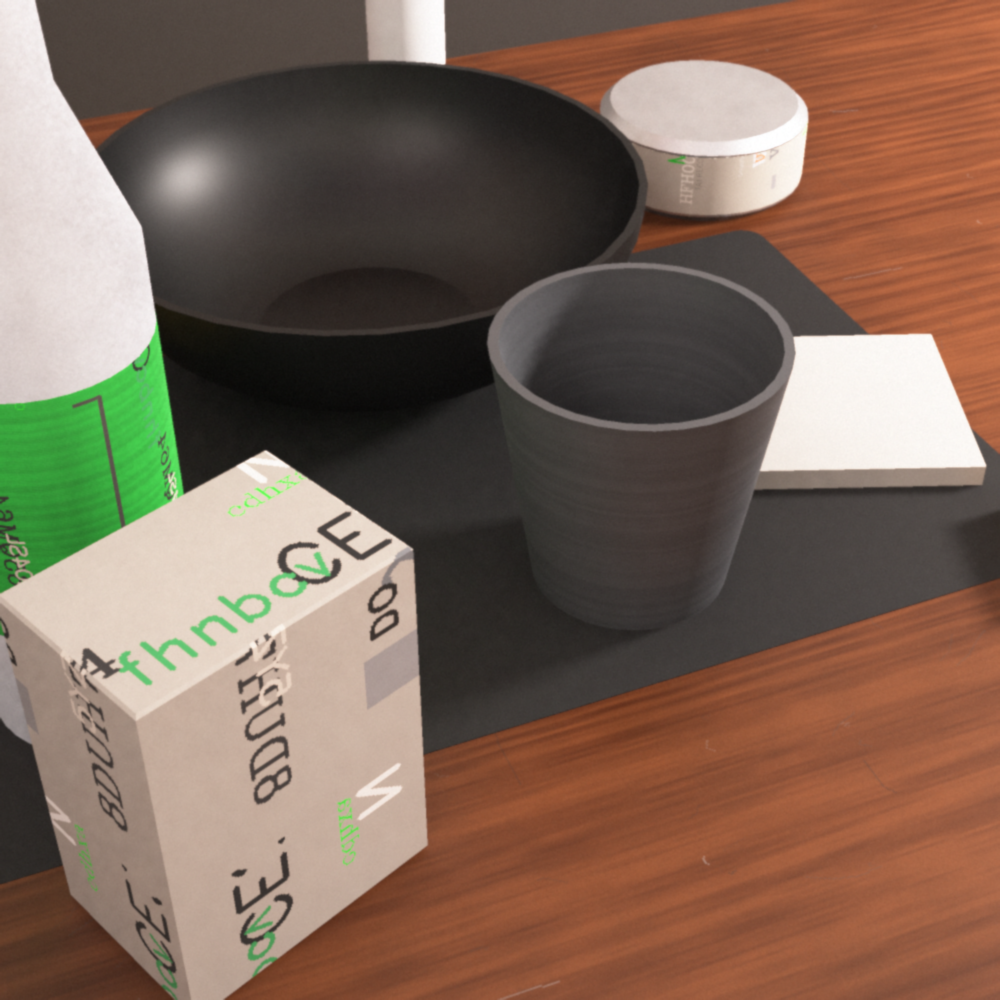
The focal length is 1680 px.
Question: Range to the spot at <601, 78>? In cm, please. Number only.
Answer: 78.7

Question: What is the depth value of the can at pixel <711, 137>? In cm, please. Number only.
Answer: 66.1

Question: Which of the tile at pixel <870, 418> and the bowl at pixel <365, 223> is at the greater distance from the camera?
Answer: bowl

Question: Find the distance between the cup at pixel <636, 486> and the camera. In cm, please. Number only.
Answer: 44.4

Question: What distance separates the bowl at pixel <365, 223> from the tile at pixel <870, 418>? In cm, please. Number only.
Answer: 21.7

